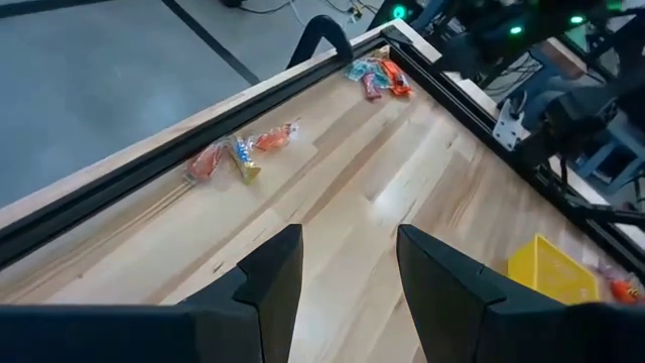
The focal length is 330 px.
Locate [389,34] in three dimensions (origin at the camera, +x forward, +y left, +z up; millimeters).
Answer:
(665, -133, 306)

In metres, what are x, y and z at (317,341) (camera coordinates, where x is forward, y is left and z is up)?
(0.310, 0.006, -0.149)

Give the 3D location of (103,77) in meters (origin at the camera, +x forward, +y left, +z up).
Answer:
(1.327, 0.909, 0.440)

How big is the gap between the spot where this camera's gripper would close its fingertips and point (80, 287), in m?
0.254

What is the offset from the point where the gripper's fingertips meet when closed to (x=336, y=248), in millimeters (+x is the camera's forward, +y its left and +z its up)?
(262, -3, -54)

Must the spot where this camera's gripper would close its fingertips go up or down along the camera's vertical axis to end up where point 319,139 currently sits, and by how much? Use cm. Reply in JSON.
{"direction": "up", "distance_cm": 8.1}

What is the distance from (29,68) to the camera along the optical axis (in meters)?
1.209

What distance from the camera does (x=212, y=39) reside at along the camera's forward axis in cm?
173.2

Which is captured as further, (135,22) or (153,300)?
(135,22)

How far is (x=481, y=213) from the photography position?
1.711 feet

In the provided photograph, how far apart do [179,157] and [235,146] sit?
0.059m

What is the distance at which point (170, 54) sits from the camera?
1.549 metres

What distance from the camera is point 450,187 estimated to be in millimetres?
521

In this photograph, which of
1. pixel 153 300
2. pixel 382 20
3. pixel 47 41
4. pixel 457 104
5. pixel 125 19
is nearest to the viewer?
pixel 153 300

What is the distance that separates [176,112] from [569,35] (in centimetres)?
176.6

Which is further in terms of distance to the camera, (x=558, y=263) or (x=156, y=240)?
(x=558, y=263)

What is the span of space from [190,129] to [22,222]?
0.163 m

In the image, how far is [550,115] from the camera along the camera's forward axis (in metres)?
0.570

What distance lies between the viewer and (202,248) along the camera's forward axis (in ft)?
1.011

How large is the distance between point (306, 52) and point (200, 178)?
357mm

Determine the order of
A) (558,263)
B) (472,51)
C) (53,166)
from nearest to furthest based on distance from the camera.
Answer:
(472,51) → (558,263) → (53,166)

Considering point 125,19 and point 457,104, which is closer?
point 457,104

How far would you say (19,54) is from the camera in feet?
4.000

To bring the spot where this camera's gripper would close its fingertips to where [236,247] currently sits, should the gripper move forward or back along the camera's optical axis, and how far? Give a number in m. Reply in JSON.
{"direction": "forward", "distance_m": 0.213}

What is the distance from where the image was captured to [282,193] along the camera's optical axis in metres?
0.379

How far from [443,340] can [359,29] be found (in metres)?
2.682

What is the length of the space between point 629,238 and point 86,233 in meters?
0.898
